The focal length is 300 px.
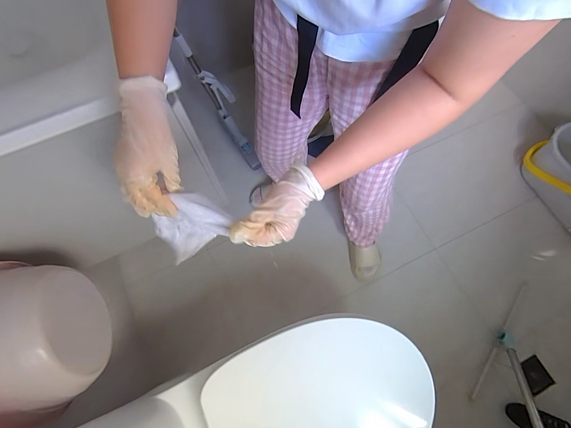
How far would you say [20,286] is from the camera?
1.663 feet

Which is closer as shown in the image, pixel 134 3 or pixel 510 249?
pixel 134 3

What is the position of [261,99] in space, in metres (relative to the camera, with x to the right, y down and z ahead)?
(-0.056, -0.263, 0.689)

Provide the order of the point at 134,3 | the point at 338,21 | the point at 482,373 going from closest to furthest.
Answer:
the point at 338,21, the point at 134,3, the point at 482,373

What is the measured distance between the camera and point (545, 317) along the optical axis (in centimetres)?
117.3

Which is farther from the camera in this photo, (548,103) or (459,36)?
(548,103)

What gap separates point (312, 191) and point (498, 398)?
3.600 feet

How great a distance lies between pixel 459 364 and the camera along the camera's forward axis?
106.5 cm

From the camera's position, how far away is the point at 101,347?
1.939ft

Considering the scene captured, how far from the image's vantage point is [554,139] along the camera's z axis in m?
1.160

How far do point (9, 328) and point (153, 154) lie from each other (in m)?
0.386

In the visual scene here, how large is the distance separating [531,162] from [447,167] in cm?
32.0

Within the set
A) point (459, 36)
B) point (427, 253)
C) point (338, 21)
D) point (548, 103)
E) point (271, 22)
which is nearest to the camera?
point (459, 36)

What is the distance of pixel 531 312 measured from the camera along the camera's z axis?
1.204 metres

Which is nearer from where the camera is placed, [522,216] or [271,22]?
[271,22]

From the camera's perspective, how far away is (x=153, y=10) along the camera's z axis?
1.168 feet

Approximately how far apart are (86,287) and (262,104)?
0.548m

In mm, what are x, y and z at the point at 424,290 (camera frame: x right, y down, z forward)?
(554, 304, 1191)

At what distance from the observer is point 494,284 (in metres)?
1.180

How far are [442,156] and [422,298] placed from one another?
2.132ft

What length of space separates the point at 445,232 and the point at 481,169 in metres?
0.361

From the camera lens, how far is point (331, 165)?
0.380 metres

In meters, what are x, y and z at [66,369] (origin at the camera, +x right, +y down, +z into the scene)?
(-0.363, 0.259, 0.496)
